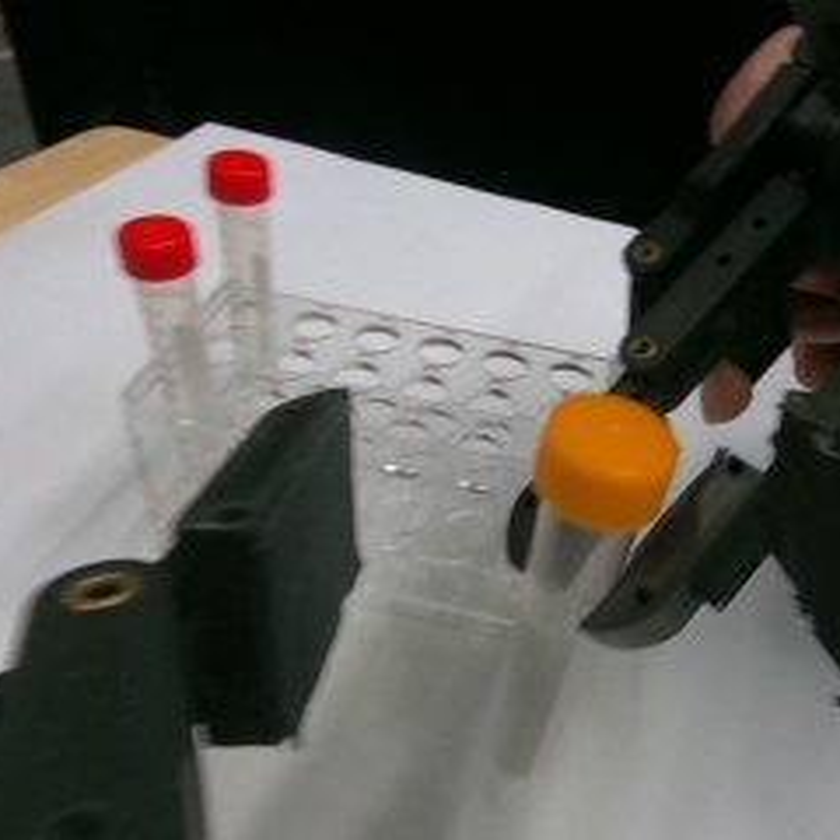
With depth measured from the camera, does `depth(the red cap at x=155, y=239) > depth(the orange cap at x=610, y=446)` hold?

Yes.

Is the orange cap at x=610, y=446 neither right of the centre nor in the exact middle of the photo?

No.

If pixel size alone were used to judge real size, would that method underestimate or overestimate the red cap at x=155, y=239 relative to the orange cap at x=610, y=446?

Underestimate.

In pixel coordinates where y counts downward from the top row, which of the orange cap at x=610, y=446 or the red cap at x=155, y=239 has the larger y value?

The orange cap.

In a selfie-style mirrored version of this photo, is the orange cap at x=610, y=446 on the right side?

No.

Turn the image a quarter turn counterclockwise. Which of the orange cap at x=610, y=446 or the red cap at x=155, y=239 would then be further right?

The orange cap.

